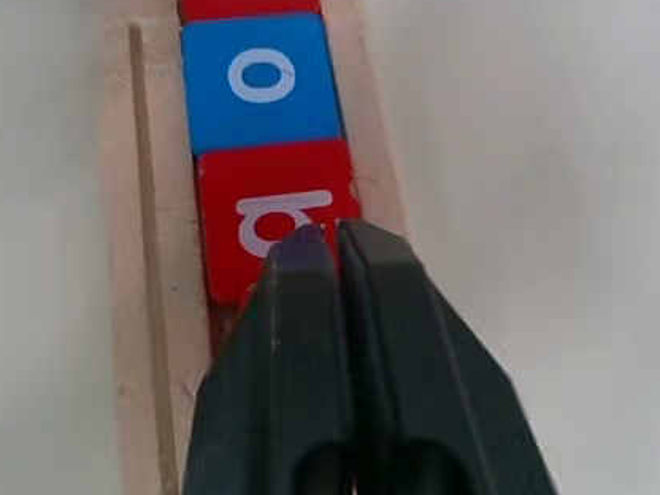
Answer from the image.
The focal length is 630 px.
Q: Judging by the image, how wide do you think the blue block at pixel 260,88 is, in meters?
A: 0.030
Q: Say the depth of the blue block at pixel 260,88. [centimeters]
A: 12.8
